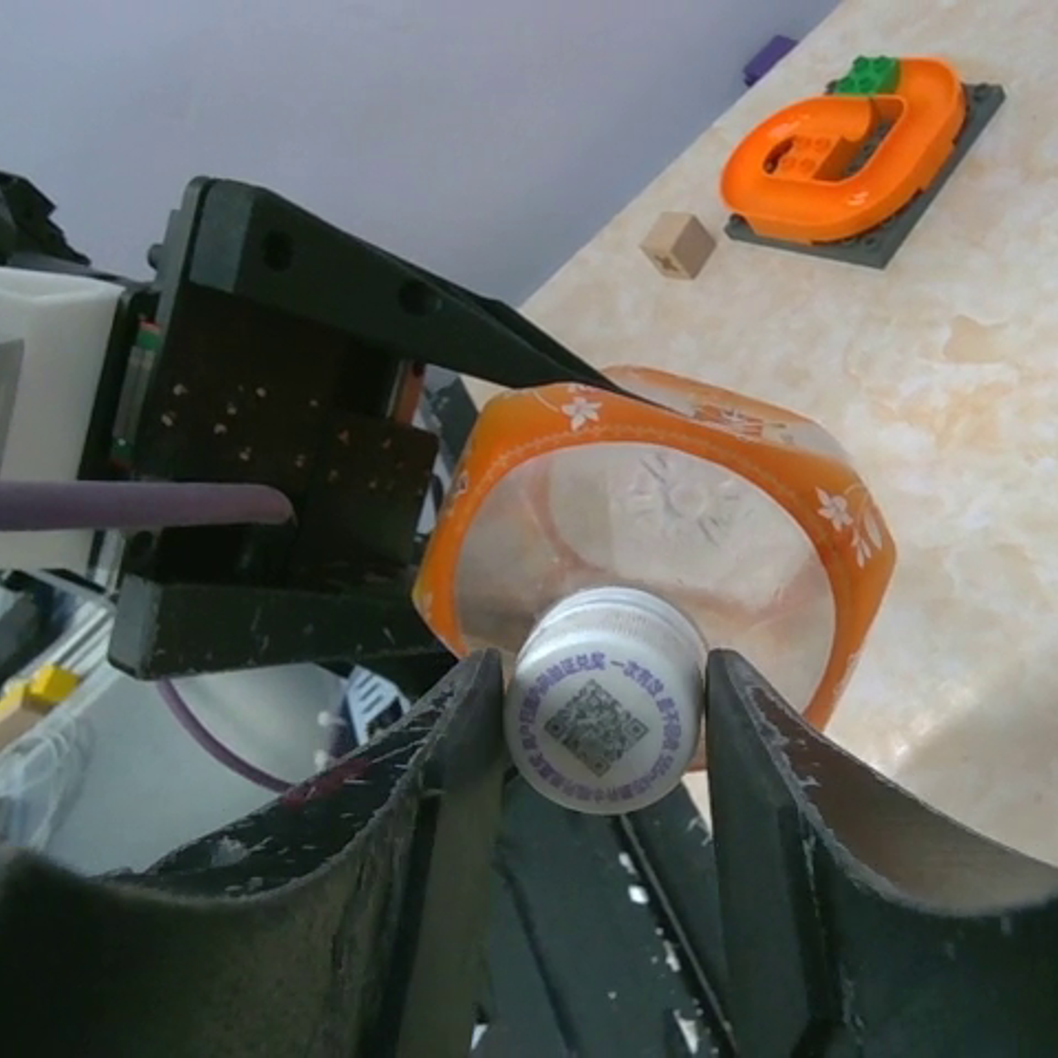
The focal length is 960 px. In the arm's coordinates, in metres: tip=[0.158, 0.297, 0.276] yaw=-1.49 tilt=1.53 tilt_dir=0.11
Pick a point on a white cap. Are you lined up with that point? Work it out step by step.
White cap: pixel (600, 715)
Spot straight below the gripper: (605, 666)
Gap right in the picture ≈ 0.003 m
Gap up in the picture ≈ -0.012 m
Picture right, in the arm's axes = (cos(yaw), sin(yaw)) = (cos(-1.49), sin(-1.49)) = (0.081, -0.997)
Picture up, in the arm's axes = (-sin(yaw), cos(yaw)) = (0.997, 0.081)
Move = gap right * picture right + gap up * picture up = 0.003 * (0.081, -0.997) + (-0.012) * (0.997, 0.081) = (-0.012, -0.004) m
Target = tip + move = (0.158, 0.297) + (-0.012, -0.004) = (0.146, 0.293) m
Distance to move = sqrt((-0.012)^2 + (-0.004)^2) = 0.013 m
Lined up (within 0.02 m)? 0.013 < 0.02, so yes
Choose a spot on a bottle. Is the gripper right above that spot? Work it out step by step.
Bottle: pixel (660, 527)
Spot straight below the gripper: (605, 666)
Gap right in the picture ≈ -0.001 m
Gap up in the picture ≈ 0.039 m
Picture right, in the arm's axes = (cos(yaw), sin(yaw)) = (cos(-1.49), sin(-1.49)) = (0.081, -0.997)
Picture up, in the arm's axes = (-sin(yaw), cos(yaw)) = (0.997, 0.081)
Move = gap right * picture right + gap up * picture up = -0.001 * (0.081, -0.997) + 0.039 * (0.997, 0.081) = (0.039, 0.004) m
Target = tip + move = (0.158, 0.297) + (0.039, 0.004) = (0.197, 0.301) m
Distance to move = sqrt(0.039^2 + 0.004^2) = 0.039 m
Lined up (within 0.02 m)? 0.039 >= 0.02, so no
